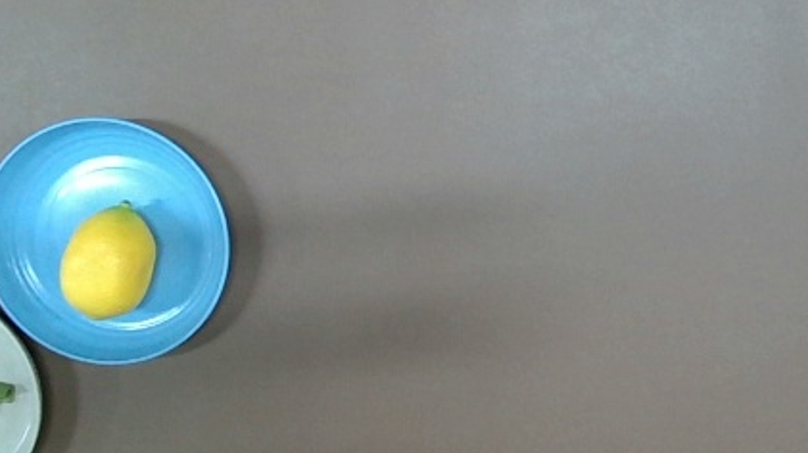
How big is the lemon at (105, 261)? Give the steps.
Actual size ~ 7.5 cm
Edge pixels: (85, 220), (130, 310)
Size in the image = sqrt((130 - 85)**2 + (310 - 220)**2) = 101 px
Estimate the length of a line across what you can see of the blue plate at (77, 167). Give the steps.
Actual size ~ 19.5 cm
Edge pixels: (104, 119), (104, 363)
Size in the image = 363 - 119 = 244 px
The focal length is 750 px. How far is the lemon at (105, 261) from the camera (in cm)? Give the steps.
Depth = focal length * actual size / size in the image = 750 * 7.5 / 101 = 55.7 cm
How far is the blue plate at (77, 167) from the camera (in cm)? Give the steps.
Depth = focal length * actual size / size in the image = 750 * 19.5 / 244 = 59.9 cm
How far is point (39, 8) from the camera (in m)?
0.584
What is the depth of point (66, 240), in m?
0.594
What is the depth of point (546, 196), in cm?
60.1
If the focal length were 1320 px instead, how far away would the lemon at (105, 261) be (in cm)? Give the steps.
Depth = focal length * actual size / size in the image = 1320 * 7.5 / 101 = 98.0 cm
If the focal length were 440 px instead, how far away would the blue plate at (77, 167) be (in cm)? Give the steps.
Depth = focal length * actual size / size in the image = 440 * 19.5 / 244 = 35.2 cm
